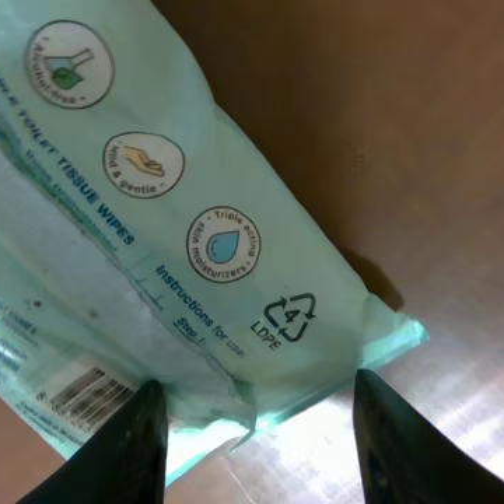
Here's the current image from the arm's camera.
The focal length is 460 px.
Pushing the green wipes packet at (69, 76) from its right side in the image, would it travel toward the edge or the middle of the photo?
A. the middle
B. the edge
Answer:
B. the edge
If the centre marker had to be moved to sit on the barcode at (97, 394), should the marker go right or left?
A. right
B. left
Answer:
B. left
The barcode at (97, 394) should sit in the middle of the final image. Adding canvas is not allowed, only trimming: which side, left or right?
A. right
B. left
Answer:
A. right
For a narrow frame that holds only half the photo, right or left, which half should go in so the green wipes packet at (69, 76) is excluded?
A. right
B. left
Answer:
A. right
